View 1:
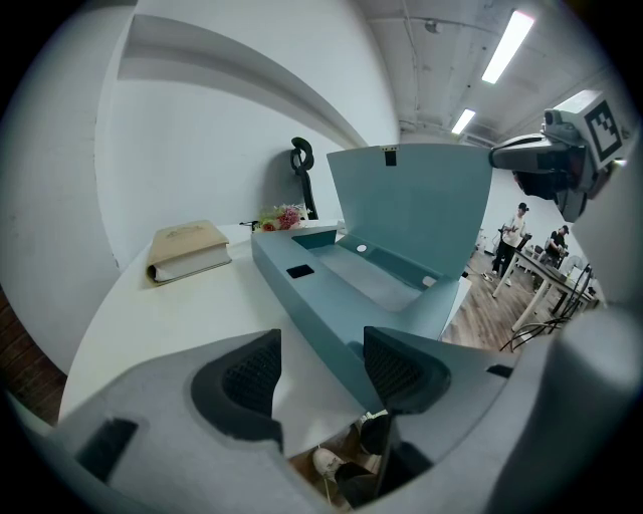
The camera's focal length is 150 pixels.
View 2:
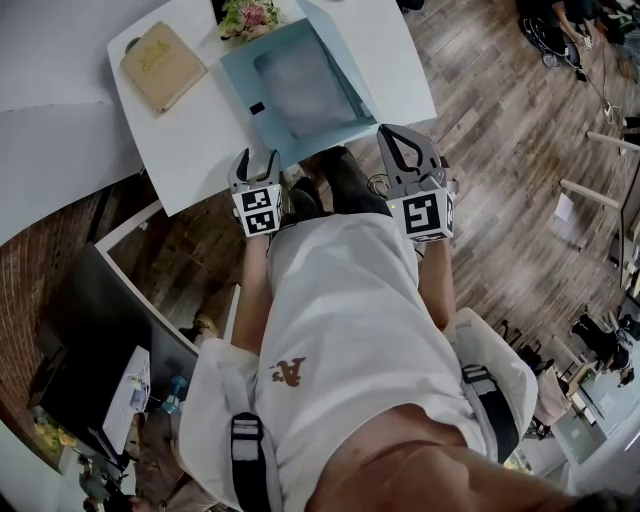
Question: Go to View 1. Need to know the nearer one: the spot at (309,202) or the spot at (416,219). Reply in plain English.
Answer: Of the spot at (416,219) and the spot at (309,202), the one nearer the lens is the spot at (416,219).

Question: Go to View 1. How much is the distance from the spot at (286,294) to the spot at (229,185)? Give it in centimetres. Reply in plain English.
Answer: As the crow flies, the spot at (286,294) to the spot at (229,185) is 71.5 cm.

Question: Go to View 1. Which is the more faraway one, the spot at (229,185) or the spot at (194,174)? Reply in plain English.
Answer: Depth comparison of the spot at (229,185) and the spot at (194,174): the farther is the spot at (229,185).

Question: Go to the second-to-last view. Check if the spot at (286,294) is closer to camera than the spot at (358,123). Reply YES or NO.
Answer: YES

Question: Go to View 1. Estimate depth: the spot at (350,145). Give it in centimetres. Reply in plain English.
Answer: The spot at (350,145) appears at a camera distance of 153.5 cm.

